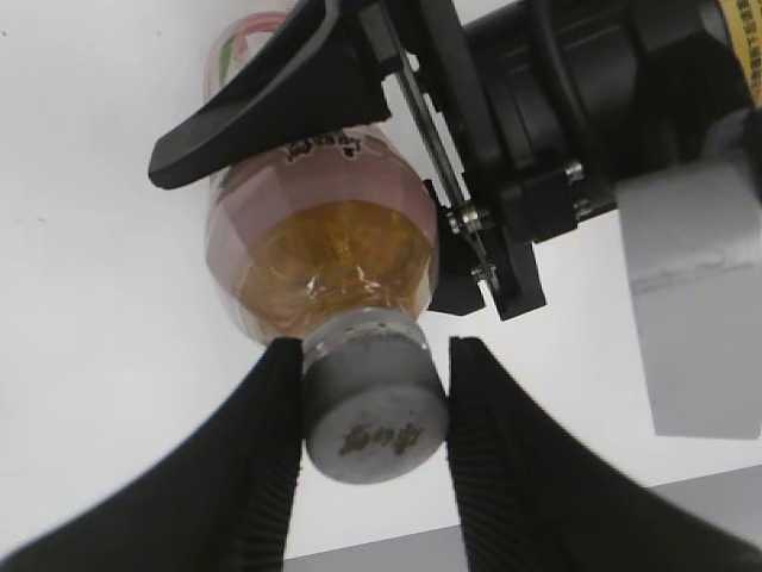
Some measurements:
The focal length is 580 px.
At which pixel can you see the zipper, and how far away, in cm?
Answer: No zipper in view
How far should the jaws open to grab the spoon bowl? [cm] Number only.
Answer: No spoon bowl in view
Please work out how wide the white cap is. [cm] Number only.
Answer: 2.7
